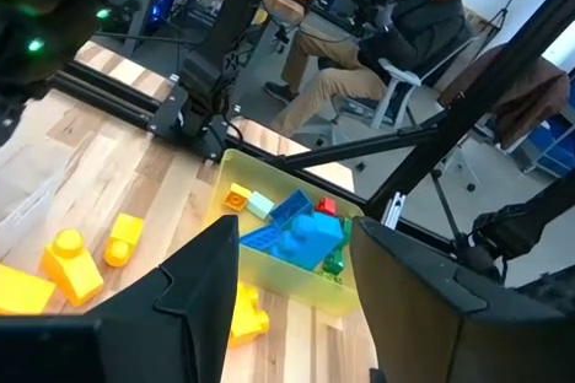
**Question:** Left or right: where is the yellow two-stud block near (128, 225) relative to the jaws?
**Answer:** Relative to the gripper, the yellow two-stud block near (128, 225) is on the left.

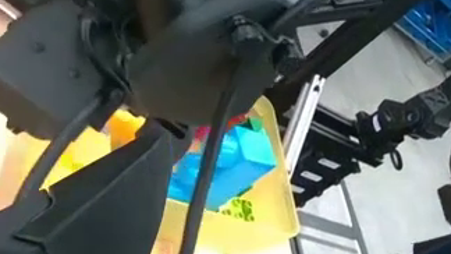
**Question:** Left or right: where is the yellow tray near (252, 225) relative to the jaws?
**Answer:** Relative to the gripper, the yellow tray is on the left.

